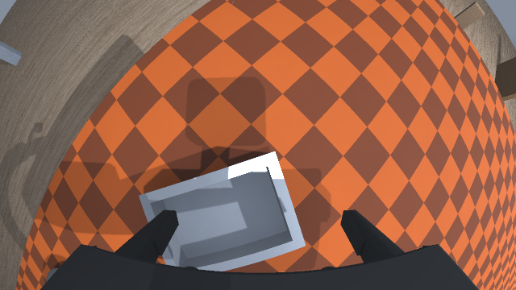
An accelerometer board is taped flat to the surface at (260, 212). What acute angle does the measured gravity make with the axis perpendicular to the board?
0°.
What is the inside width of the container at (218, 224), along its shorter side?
5.1 cm.
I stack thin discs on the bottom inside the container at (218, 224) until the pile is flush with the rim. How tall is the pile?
2.1 cm.
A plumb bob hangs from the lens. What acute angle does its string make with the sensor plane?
85°.
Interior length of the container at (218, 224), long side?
8.1 cm.
